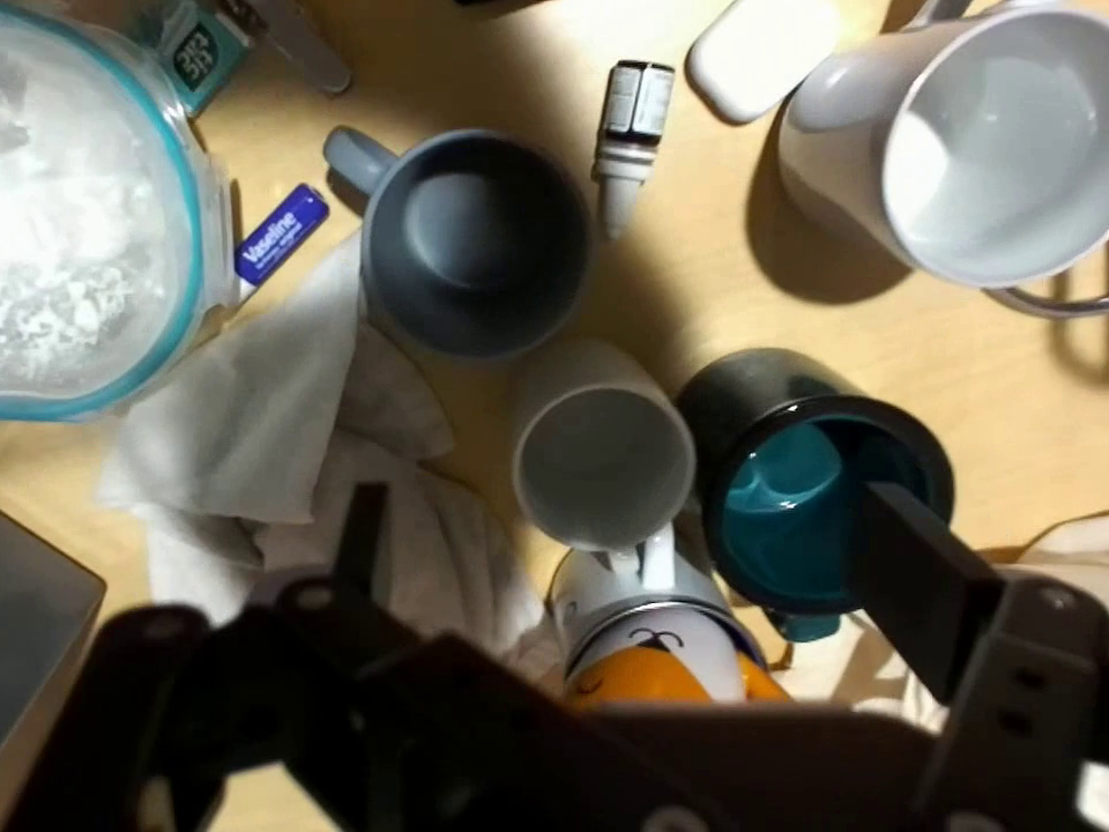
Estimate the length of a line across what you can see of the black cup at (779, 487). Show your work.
Actual span ≈ 9.1 cm
Opposite edges: (711, 554), (871, 398)
Span in the image = √((871 − 711)² + (554 − 398)²) = 223 px
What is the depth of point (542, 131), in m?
0.390
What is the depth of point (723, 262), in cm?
41.3
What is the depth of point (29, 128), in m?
0.325
